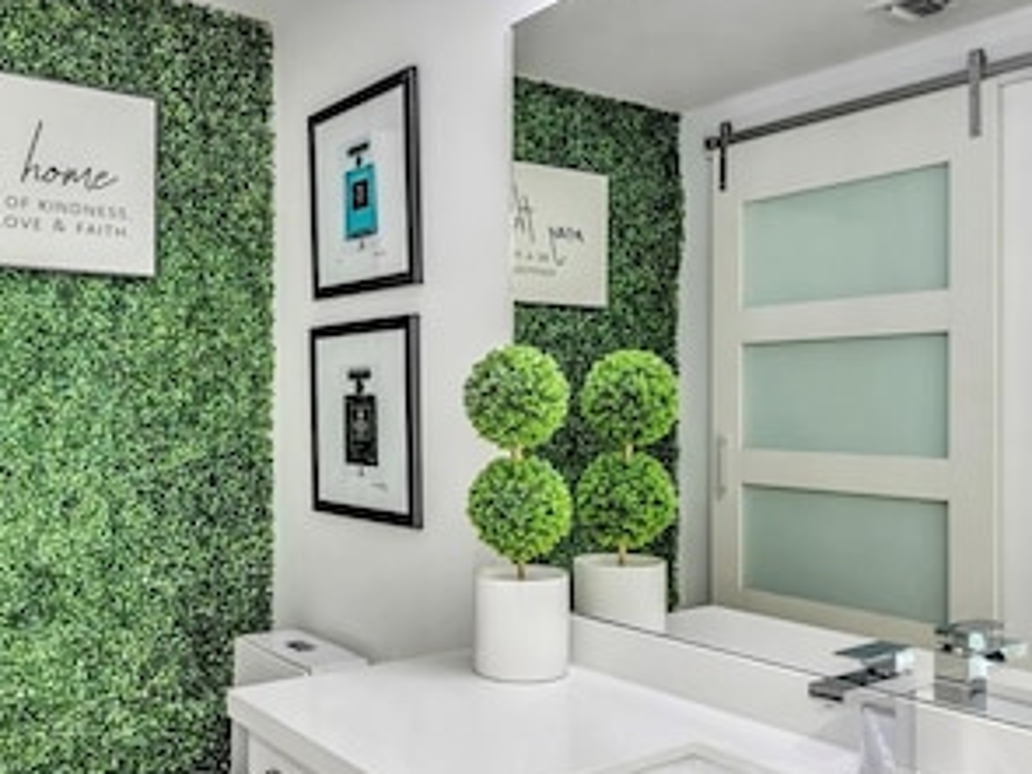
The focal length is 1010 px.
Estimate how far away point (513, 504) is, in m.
1.731
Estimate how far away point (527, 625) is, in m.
1.731
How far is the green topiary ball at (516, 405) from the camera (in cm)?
175.0
